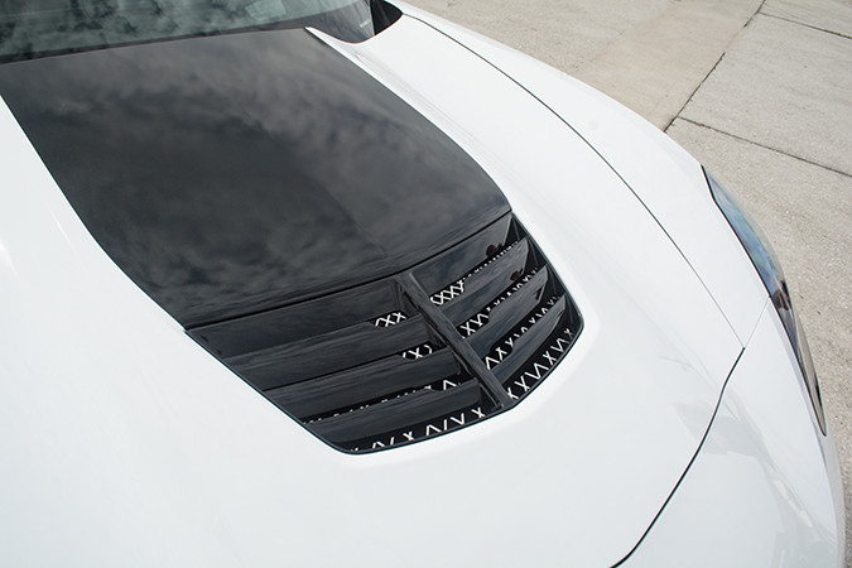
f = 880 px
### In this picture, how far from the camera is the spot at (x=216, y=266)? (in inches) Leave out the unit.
50.2

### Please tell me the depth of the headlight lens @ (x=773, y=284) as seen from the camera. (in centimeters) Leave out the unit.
167.1

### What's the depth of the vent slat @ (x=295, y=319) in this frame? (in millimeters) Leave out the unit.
1266

